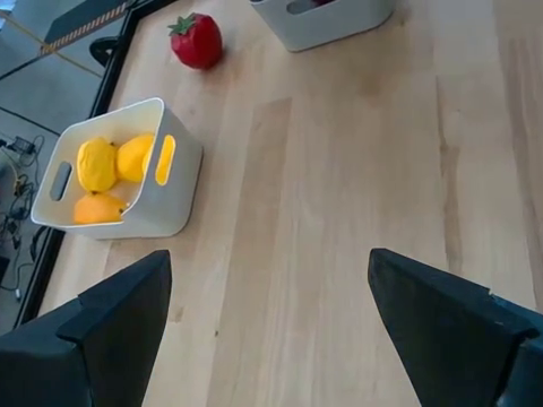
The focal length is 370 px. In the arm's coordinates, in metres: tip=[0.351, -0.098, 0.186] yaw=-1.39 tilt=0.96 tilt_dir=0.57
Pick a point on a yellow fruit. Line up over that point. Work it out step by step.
Yellow fruit: pixel (94, 162)
Where the gripper would land: (383, 352)
Error right in the image: about -0.276 m
Error up in the image: about 0.222 m
Image right, in the arm's axes = (cos(yaw), sin(yaw)) = (cos(-1.39), sin(-1.39)) = (0.180, -0.984)
Image up, in the arm's axes = (-sin(yaw), cos(yaw)) = (0.984, 0.180)
Move = error right * image right + error up * image up = -0.276 * (0.180, -0.984) + 0.222 * (0.984, 0.180) = (0.169, 0.312) m
New position = tip + move = (0.351, -0.098) + (0.169, 0.312) = (0.520, 0.214) m
Distance to move = sqrt(0.169^2 + 0.312^2) = 0.355 m
Lined up already (within 0.02 m)? 0.355 >= 0.02, so no
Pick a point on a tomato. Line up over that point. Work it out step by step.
Tomato: pixel (195, 34)
Where the gripper would land: (383, 352)
Error right in the image: about -0.148 m
Error up in the image: about 0.383 m
Image right, in the arm's axes = (cos(yaw), sin(yaw)) = (cos(-1.39), sin(-1.39)) = (0.180, -0.984)
Image up, in the arm's axes = (-sin(yaw), cos(yaw)) = (0.984, 0.180)
Move = error right * image right + error up * image up = -0.148 * (0.180, -0.984) + 0.383 * (0.984, 0.180) = (0.350, 0.215) m
New position = tip + move = (0.351, -0.098) + (0.350, 0.215) = (0.701, 0.117) m
Distance to move = sqrt(0.350^2 + 0.215^2) = 0.411 m
Lined up already (within 0.02 m)? 0.411 >= 0.02, so no
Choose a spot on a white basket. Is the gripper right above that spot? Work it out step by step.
White basket: pixel (160, 208)
Where the gripper would land: (383, 352)
Error right in the image: about -0.186 m
Error up in the image: about 0.146 m
Image right, in the arm's axes = (cos(yaw), sin(yaw)) = (cos(-1.39), sin(-1.39)) = (0.180, -0.984)
Image up, in the arm's axes = (-sin(yaw), cos(yaw)) = (0.984, 0.180)
Move = error right * image right + error up * image up = -0.186 * (0.180, -0.984) + 0.146 * (0.984, 0.180) = (0.110, 0.209) m
New position = tip + move = (0.351, -0.098) + (0.110, 0.209) = (0.461, 0.111) m
Distance to move = sqrt(0.110^2 + 0.209^2) = 0.236 m
Lined up (within 0.02 m)? 0.236 >= 0.02, so no
